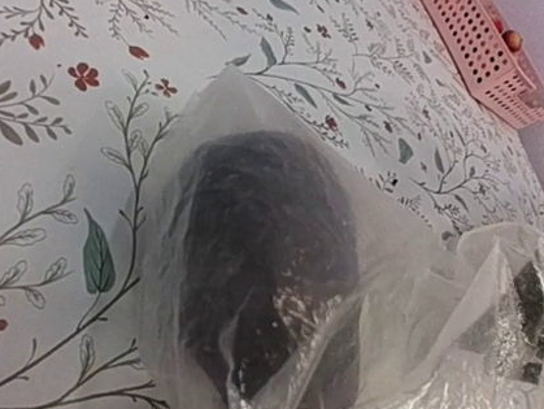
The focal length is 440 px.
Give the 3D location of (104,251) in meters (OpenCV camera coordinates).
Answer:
(-0.067, 0.019, 0.168)

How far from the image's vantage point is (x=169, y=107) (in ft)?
0.725

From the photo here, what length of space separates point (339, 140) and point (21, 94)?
208 millimetres

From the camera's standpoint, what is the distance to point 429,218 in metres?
0.341

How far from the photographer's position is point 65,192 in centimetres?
16.7

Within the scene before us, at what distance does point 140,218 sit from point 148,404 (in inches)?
3.07

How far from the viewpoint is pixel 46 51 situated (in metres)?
0.187

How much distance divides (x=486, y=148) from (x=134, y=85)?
18.20 inches

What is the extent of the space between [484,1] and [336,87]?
0.624m

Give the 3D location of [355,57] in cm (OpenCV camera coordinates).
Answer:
(7.6, -13.2, 38.1)

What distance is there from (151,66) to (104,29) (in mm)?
34

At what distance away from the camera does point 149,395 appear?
0.154 meters

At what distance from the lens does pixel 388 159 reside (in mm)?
338

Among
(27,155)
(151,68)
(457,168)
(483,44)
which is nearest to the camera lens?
(27,155)

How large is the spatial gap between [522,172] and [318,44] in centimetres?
43.2

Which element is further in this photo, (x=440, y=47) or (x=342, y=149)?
(x=440, y=47)

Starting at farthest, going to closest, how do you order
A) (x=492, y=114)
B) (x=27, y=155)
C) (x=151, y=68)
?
1. (x=492, y=114)
2. (x=151, y=68)
3. (x=27, y=155)

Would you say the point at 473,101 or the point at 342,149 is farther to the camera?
the point at 473,101

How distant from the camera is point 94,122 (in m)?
0.189

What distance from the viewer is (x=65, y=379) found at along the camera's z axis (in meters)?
0.137

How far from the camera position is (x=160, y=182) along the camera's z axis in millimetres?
196

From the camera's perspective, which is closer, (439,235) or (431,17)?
(439,235)

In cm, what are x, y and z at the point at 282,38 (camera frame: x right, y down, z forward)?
(0.9, -12.5, 31.9)
